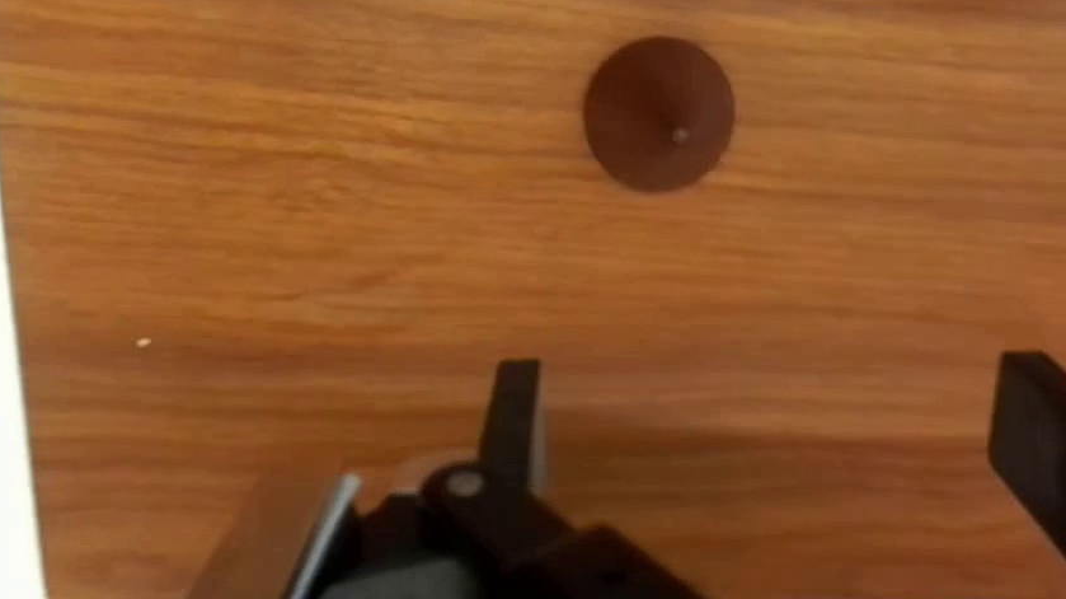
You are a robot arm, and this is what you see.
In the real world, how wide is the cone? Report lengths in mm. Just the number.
39
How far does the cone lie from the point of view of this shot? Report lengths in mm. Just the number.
239
